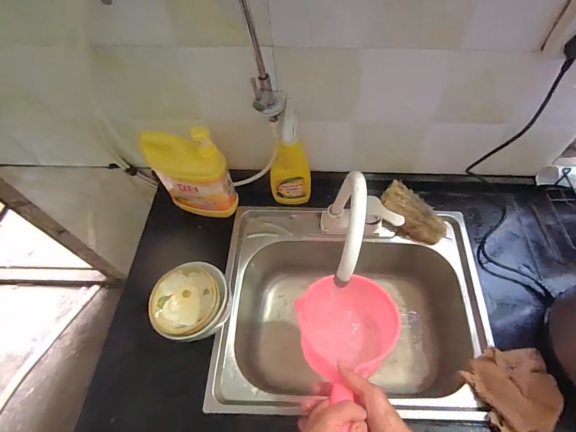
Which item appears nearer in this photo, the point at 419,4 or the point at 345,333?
the point at 419,4

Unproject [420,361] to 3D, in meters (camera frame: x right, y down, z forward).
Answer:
(0.300, 0.328, 0.701)

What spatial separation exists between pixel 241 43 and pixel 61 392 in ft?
4.649

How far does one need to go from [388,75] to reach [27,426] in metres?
1.600

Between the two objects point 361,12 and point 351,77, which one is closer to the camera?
point 361,12

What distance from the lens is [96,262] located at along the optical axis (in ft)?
4.319

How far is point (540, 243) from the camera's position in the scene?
2.202ft

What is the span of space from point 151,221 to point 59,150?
2.589 feet

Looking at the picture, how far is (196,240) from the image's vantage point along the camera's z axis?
0.748 meters

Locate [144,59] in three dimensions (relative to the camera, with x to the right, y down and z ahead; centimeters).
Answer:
(-23.5, -26.1, 56.0)

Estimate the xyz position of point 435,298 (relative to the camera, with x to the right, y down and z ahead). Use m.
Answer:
(0.373, 0.207, 0.778)

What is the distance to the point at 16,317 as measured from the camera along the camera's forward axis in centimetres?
136.4

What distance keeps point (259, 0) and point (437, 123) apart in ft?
1.222

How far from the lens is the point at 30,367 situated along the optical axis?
1.284 m

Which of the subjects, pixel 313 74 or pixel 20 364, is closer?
pixel 313 74

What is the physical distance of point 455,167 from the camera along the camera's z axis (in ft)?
2.123

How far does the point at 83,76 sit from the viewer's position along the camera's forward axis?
566mm

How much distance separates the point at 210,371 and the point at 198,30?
570 mm

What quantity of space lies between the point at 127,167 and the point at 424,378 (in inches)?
32.47

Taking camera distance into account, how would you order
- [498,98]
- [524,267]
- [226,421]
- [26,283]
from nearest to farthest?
[498,98] < [524,267] < [226,421] < [26,283]

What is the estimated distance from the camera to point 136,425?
72.2 cm

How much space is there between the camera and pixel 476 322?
1.971 feet

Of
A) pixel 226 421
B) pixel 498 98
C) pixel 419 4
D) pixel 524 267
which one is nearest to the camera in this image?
pixel 419 4
